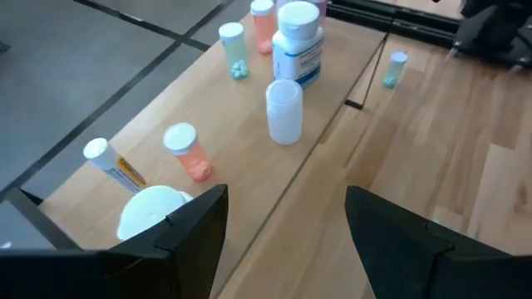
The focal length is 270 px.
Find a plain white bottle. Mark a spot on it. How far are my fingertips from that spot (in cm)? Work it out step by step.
Where the fingertips would meet: pixel (292, 198), depth ≈ 11.0 cm
Plain white bottle: pixel (284, 112), depth ≈ 23.4 cm
Ahead = object depth − fingertip depth = 23.4 − 11.0 = 12.4 cm
Right of the fingertips ≈ 0.5 cm
Down from the fingertips ≈ -5.3 cm
Distance = √(ahead² + right² + down²) = √(12.4² + 0.5² + (-5.3)²) = 13.5 cm
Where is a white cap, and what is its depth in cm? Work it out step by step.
Location: (179, 135)
Opposite edges: (169, 150), (190, 125)
Size in the image = √((190 − 169)² + (150 − 125)²) = 33 px
True size ≈ 2.6 cm
Depth = focal length × true size / size in the image = 270 × 2.6 / 33 = 21.3 cm
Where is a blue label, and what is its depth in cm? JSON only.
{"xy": [308, 66], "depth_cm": 28.9}
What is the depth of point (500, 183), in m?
0.383
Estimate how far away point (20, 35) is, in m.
2.193
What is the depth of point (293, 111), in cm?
23.5
